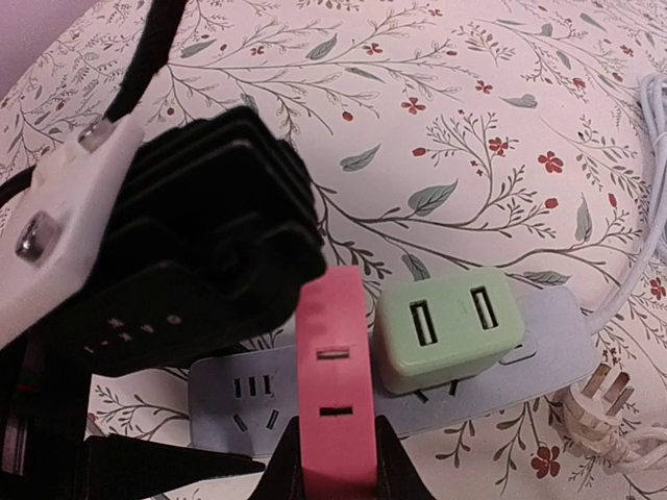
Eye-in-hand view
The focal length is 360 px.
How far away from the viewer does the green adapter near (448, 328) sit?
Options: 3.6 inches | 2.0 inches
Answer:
3.6 inches
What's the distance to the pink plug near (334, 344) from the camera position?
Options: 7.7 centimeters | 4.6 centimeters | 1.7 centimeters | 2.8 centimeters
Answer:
7.7 centimeters
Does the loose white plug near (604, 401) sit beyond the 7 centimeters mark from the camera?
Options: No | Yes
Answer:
Yes
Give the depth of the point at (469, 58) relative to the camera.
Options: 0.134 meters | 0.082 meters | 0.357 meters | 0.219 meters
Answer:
0.219 meters
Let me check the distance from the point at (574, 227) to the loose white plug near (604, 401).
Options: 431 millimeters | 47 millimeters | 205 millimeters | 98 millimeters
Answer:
98 millimeters
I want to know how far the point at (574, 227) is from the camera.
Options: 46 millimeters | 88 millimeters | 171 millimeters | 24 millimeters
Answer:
171 millimeters
